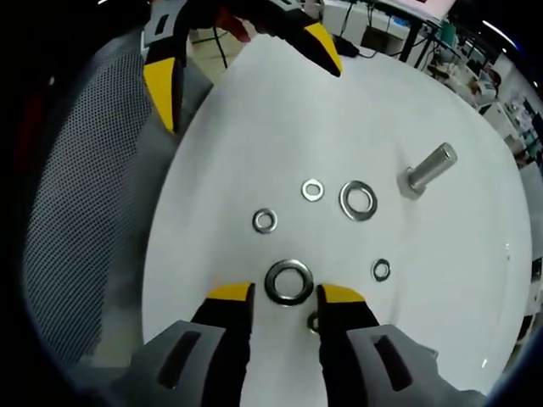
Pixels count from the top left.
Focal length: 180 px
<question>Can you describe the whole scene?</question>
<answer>A white table with a rounded edge holds several metal washers of different sizes and a silver bolt standing on its head. Black and grey grippers with yellow tips are at the bottom and upper left. A grey mesh surface is on the left, and a cluttered room can be seen in the background.</answer>
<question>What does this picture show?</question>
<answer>It shows metal washers and a bolt on a white table, with yellow-tipped gripper jaws reaching in from the edges.</answer>
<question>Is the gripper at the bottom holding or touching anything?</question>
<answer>No clear grip; a washer lies between its tips.</answer>
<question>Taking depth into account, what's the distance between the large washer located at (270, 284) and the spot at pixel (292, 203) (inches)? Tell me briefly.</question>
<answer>That's roughly 2.5 inches.</answer>
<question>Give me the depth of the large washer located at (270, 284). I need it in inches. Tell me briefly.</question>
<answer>The depth is 4.8 inches.</answer>
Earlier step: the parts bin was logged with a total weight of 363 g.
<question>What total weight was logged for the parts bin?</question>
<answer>363 g</answer>
